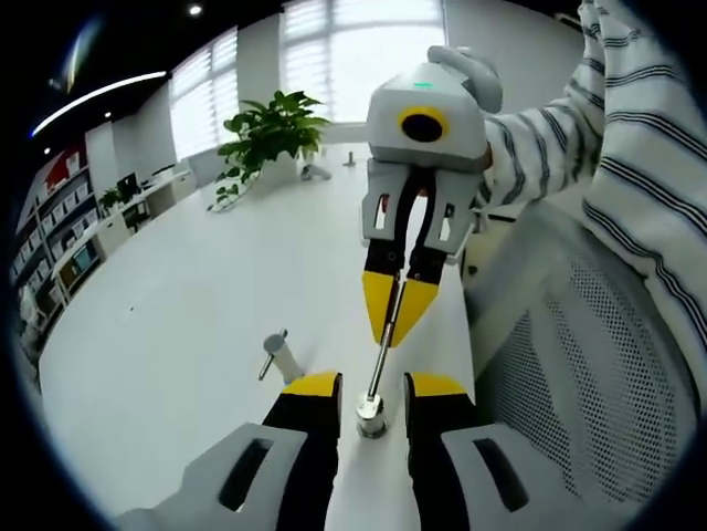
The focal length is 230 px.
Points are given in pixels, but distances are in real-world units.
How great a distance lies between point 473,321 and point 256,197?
72.4cm

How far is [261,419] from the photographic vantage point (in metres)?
0.17

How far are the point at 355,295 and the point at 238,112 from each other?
3172mm

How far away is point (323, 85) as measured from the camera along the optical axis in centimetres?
182.5

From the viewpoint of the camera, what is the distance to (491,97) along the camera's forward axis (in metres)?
0.10

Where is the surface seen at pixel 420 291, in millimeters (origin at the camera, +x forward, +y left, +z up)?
(141, -31, -13)

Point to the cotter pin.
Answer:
[382, 354]

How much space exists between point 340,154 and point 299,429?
1394 mm

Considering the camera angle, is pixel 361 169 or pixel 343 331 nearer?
pixel 343 331

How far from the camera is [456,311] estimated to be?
28.0cm

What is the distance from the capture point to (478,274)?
0.980 ft

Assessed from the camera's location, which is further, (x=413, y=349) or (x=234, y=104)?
(x=234, y=104)

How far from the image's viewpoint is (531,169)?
0.18 meters

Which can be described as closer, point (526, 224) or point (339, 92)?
point (526, 224)

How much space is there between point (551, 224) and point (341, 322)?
0.874ft

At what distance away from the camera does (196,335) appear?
247 millimetres

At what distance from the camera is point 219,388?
0.633ft

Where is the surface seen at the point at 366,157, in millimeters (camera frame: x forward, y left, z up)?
(1112, 18, 584)
